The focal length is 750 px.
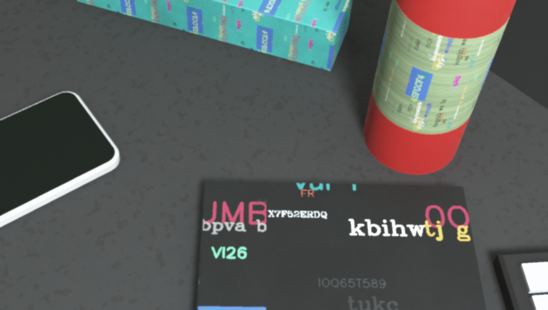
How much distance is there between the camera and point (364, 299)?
0.394 metres

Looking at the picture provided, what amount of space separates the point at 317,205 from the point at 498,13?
5.72 inches

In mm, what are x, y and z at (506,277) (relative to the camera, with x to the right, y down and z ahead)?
(125, 66, 403)

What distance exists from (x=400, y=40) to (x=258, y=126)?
0.124m

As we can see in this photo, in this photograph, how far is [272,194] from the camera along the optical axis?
43.1cm

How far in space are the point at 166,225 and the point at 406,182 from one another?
0.147 metres

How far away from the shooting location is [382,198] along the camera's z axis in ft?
1.420

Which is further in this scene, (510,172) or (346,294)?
(510,172)

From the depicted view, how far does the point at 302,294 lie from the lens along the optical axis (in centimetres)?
39.4

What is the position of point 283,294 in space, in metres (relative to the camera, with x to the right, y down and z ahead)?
(0.005, 0.073, 0.394)

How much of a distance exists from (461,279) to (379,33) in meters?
0.201

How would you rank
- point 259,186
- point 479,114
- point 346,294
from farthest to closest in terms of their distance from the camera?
point 479,114
point 259,186
point 346,294

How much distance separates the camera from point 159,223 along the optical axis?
1.406 ft

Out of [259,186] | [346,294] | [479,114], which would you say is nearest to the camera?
[346,294]

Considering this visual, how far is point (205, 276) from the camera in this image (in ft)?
1.306

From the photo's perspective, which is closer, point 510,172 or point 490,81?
point 510,172

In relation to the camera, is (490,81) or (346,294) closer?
(346,294)

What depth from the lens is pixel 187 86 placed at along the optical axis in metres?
0.492

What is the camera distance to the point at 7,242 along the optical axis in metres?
0.417

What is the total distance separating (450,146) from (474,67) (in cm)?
7.1

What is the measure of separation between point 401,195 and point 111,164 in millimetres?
172

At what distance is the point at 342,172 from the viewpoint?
0.456 meters

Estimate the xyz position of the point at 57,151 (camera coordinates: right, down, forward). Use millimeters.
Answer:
(-129, -2, 446)
